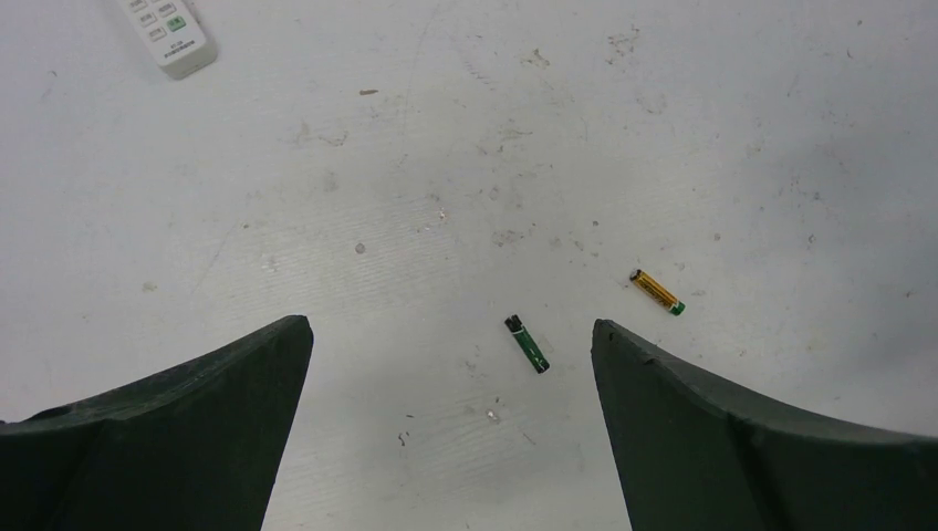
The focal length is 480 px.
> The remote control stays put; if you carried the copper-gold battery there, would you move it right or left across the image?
Left
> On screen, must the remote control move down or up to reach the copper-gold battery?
Down
